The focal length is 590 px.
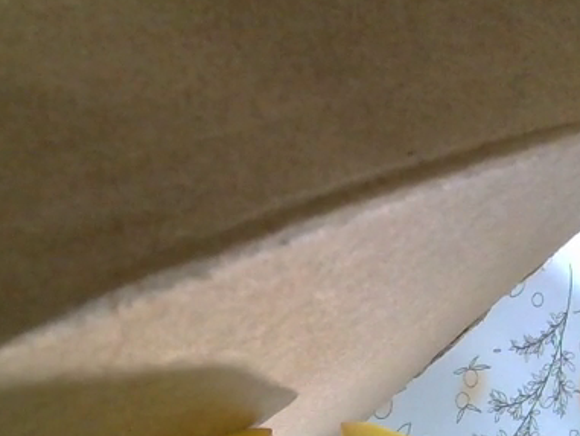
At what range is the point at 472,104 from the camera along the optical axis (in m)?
0.054

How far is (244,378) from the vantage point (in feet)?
0.226

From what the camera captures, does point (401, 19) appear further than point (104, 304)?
Yes

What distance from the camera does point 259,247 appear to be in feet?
0.142

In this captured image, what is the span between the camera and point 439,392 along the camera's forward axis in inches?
8.32

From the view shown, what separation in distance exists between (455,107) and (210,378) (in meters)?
0.036

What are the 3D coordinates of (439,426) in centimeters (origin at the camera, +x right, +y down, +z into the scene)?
(5.3, 7.4, 20.9)

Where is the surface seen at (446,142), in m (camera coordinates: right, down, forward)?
(0.014, -0.006, 0.051)

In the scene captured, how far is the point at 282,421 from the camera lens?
107 millimetres

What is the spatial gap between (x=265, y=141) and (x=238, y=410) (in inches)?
1.85

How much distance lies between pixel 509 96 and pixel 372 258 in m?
0.020

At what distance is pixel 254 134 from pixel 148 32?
0.012m

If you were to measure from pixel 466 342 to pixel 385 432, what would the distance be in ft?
0.479

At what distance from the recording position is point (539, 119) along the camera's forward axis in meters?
0.055

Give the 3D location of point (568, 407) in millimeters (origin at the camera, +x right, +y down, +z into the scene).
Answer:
(113, 77, 235)

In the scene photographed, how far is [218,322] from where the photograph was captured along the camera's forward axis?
5.0 centimetres

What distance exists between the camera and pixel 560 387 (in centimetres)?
23.6

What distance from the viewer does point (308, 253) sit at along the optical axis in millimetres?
48

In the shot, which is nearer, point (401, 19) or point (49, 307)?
point (49, 307)
